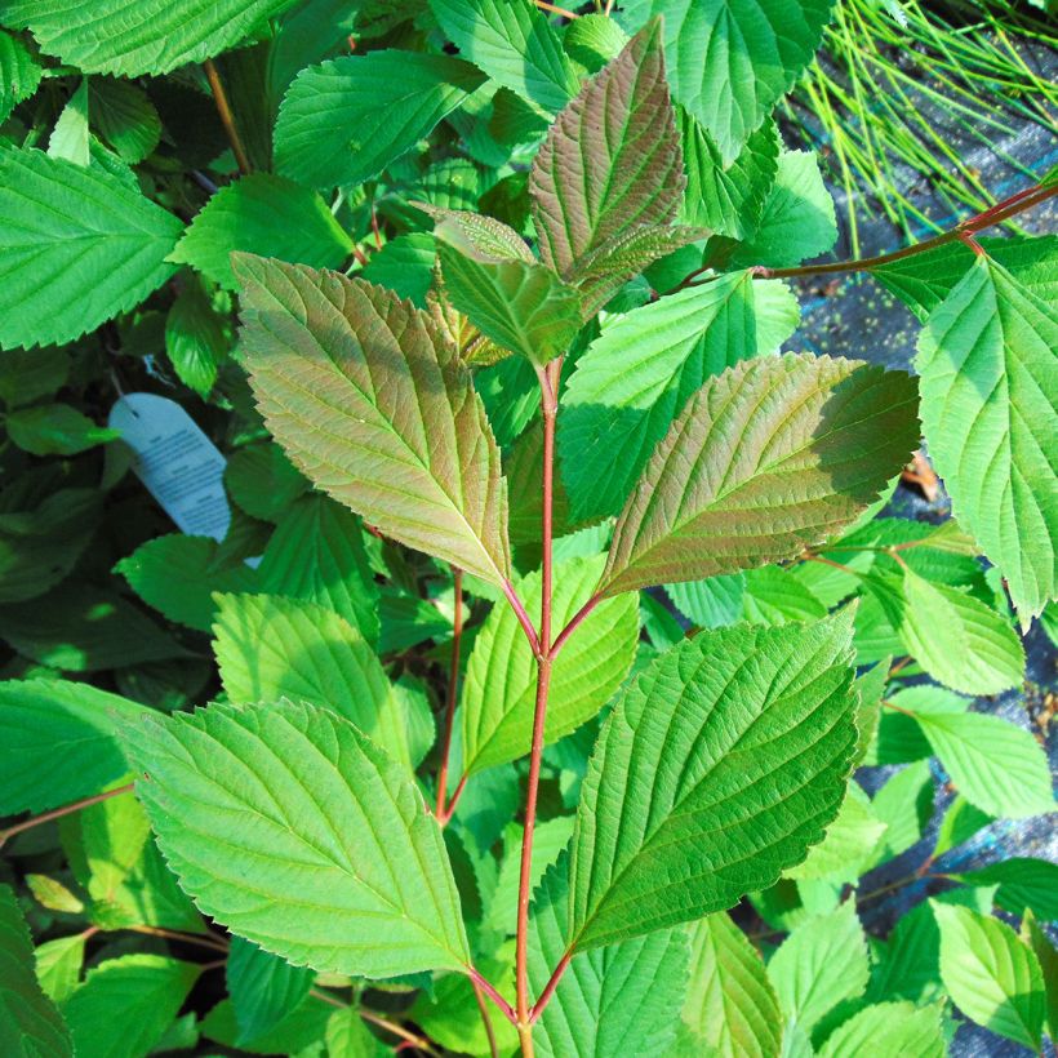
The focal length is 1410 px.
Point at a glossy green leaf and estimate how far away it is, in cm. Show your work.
Pixel: (301, 838)
Endpoints: (143, 724), (466, 956)
Apparent size = sqrt((466 - 143)**2 + (956 - 724)**2) = 398 px
Physical size ~ 8.6 cm
Depth = focal length * physical size / apparent size = 1410 * 8.6 / 398 = 30.5 cm
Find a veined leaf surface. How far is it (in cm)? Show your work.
Pixel: (712, 777)
Endpoints: (573, 942), (849, 614)
Apparent size = sqrt((849 - 573)**2 + (942 - 614)**2) = 429 px
Physical size ~ 9.5 cm
Depth = focal length * physical size / apparent size = 1410 * 9.5 / 429 = 31.2 cm
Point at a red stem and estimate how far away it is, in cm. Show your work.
Pixel: (452, 696)
Endpoints: (441, 825), (459, 569)
Apparent size = sqrt((459 - 441)**2 + (825 - 569)**2) = 257 px
Physical size ~ 7.5 cm
Depth = focal length * physical size / apparent size = 1410 * 7.5 / 257 = 41.1 cm
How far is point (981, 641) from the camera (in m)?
0.555
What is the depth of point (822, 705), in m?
0.307
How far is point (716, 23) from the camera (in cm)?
34.6
